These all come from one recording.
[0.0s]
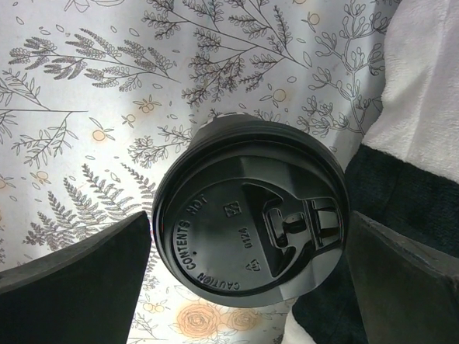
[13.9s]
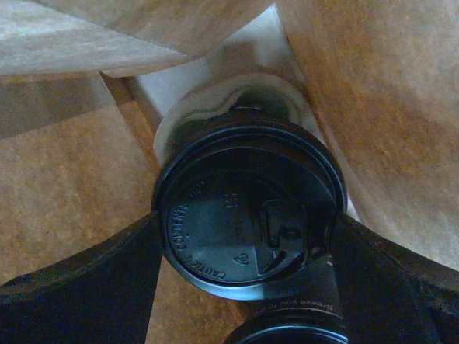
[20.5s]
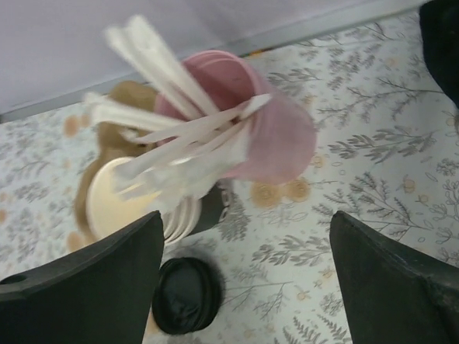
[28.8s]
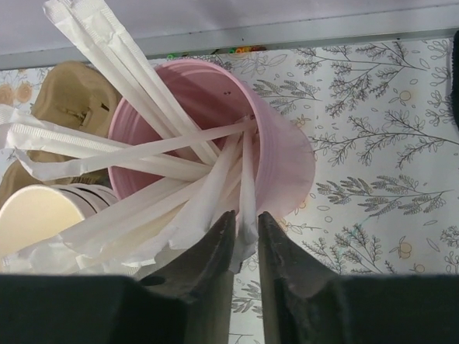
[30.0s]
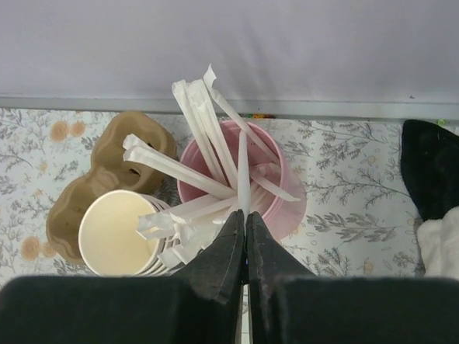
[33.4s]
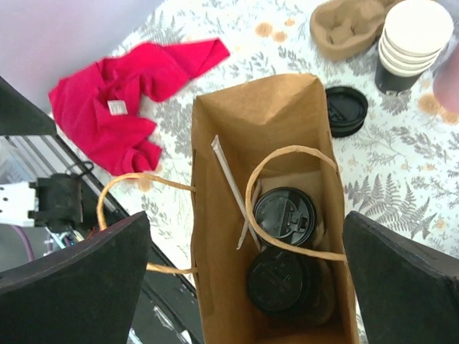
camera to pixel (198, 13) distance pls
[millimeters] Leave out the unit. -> 757
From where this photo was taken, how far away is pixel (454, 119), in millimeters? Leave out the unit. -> 564
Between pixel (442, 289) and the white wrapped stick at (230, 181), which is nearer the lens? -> pixel (442, 289)
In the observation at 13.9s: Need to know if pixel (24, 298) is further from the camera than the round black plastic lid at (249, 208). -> nope
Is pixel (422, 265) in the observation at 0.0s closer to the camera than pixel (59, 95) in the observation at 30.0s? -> yep
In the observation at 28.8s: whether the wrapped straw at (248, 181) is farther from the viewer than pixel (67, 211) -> nope
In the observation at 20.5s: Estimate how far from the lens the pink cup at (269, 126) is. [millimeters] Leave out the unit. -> 260
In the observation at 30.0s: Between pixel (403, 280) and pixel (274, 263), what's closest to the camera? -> pixel (403, 280)
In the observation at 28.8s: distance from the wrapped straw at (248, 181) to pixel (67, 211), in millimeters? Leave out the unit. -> 129
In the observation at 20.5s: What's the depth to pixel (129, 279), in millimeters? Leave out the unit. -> 109
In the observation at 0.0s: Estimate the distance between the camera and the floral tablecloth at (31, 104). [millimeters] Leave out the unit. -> 243
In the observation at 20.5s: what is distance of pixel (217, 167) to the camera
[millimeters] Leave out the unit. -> 218
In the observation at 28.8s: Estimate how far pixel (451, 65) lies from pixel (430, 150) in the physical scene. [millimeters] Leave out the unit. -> 74
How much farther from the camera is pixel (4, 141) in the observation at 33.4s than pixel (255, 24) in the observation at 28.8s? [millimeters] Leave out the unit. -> 423
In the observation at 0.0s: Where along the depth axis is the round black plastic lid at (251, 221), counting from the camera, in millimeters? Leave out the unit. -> 138
